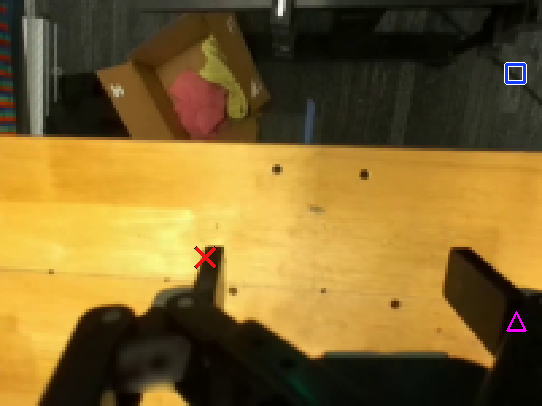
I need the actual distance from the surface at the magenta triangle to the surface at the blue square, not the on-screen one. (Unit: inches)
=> 54.7 in
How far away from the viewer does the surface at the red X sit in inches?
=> 5.6 in
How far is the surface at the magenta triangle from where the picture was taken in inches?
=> 4.0 in
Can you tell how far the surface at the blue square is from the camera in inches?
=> 49.3 in
